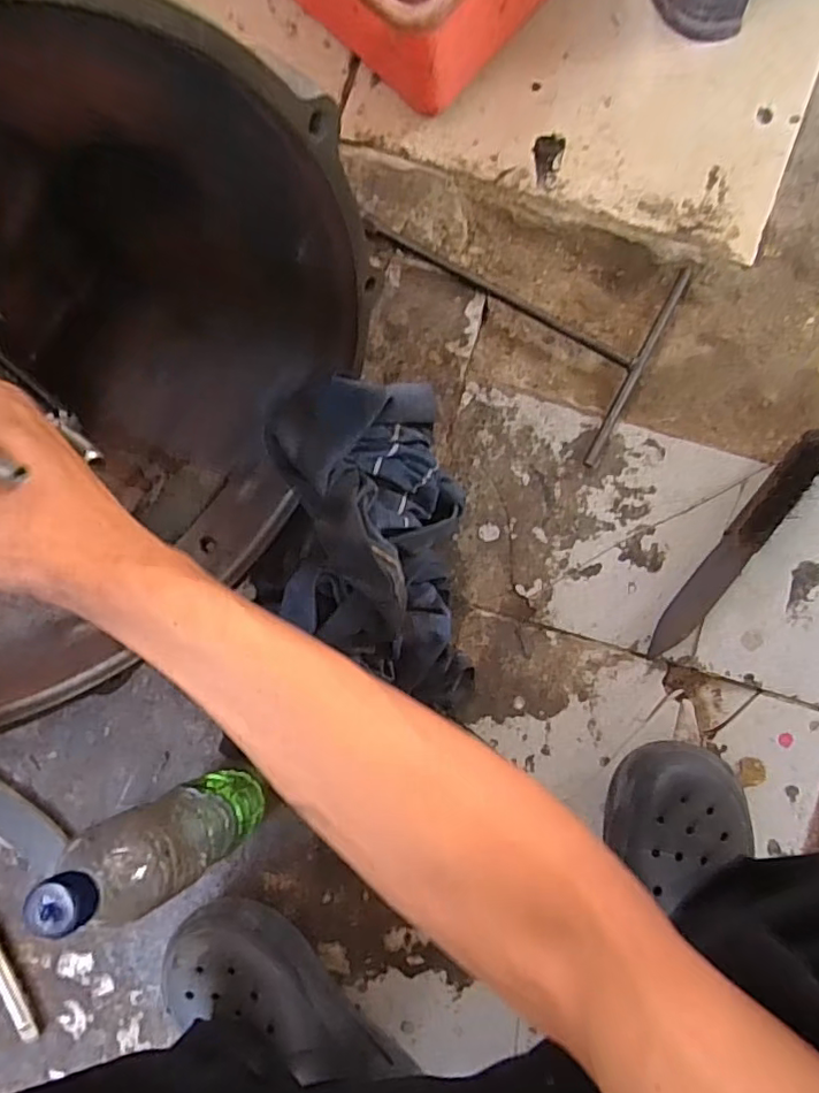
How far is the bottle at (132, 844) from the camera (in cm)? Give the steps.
Edges: (24, 919), (271, 795)
Real size ~ 19.7 cm
Size in the image = sqrt((271 - 24)**2 + (919 - 795)**2) = 276 px
Focal length ~ 640 px
Distance = focal length * real size / size in the image = 640 * 19.7 / 276 = 45.7 cm
